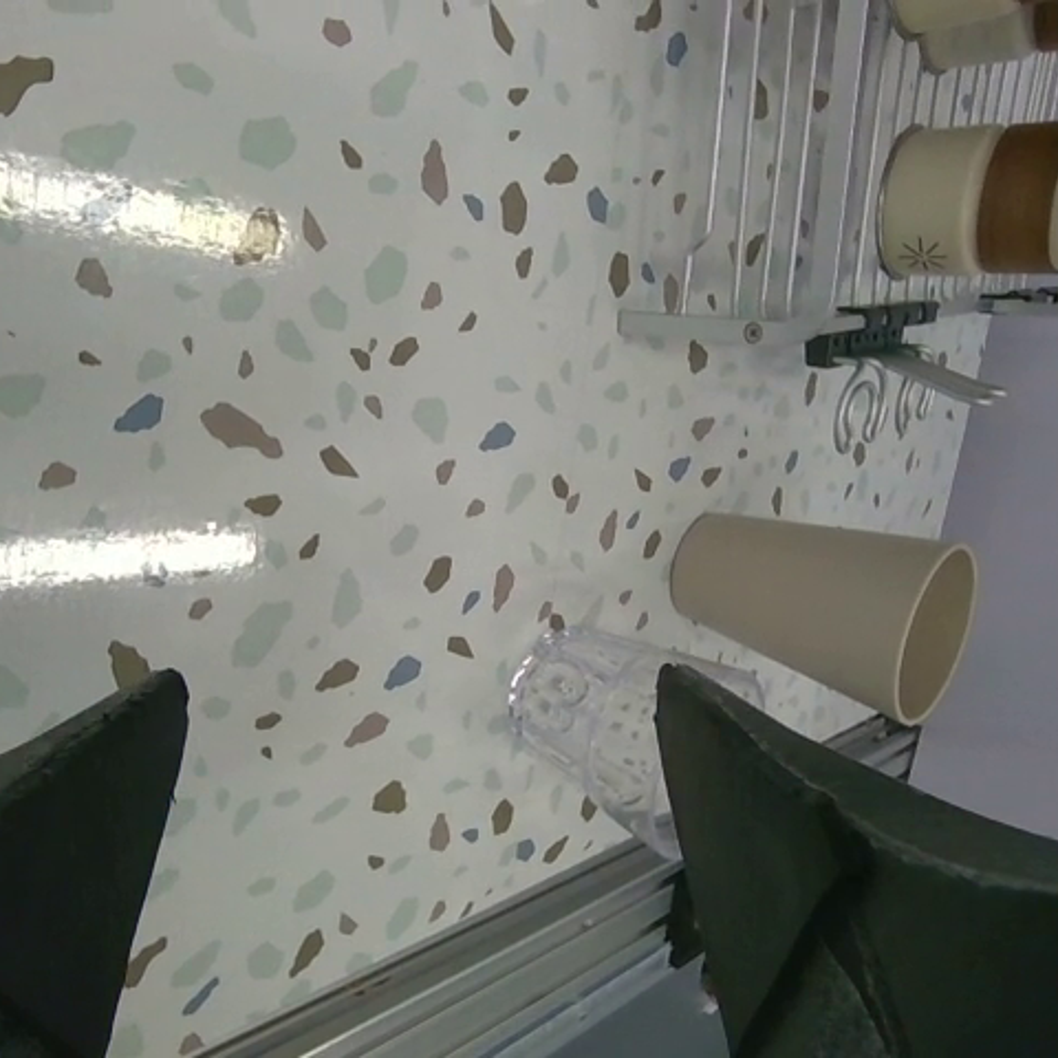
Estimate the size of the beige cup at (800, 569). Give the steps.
True span ≈ 14.3 cm
Endpoints: (699, 519), (962, 649)
Apparent span = √((962 - 699)² + (649 - 519)²) = 293 px
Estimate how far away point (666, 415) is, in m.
0.429
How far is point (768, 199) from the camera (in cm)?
44.5
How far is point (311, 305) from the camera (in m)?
0.281
